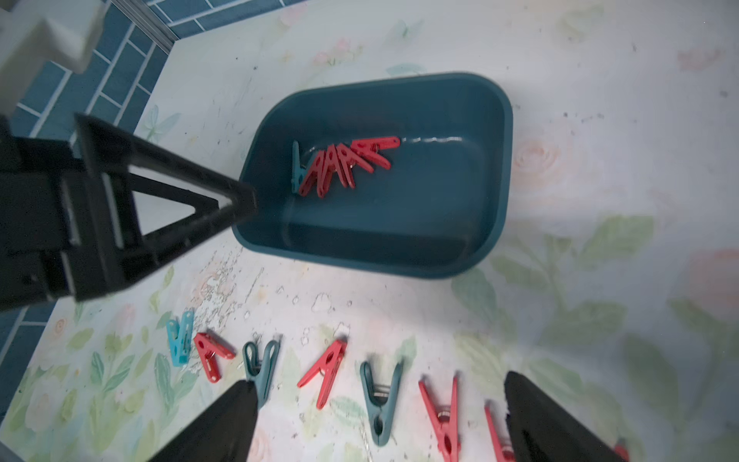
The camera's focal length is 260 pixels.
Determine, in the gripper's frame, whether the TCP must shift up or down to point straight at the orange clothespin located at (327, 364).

down

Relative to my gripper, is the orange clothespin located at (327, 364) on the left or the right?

left

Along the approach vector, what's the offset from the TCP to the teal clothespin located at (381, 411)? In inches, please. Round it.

3 inches

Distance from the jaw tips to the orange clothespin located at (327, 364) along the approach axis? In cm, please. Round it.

10 centimeters

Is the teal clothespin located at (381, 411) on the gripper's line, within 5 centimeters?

no

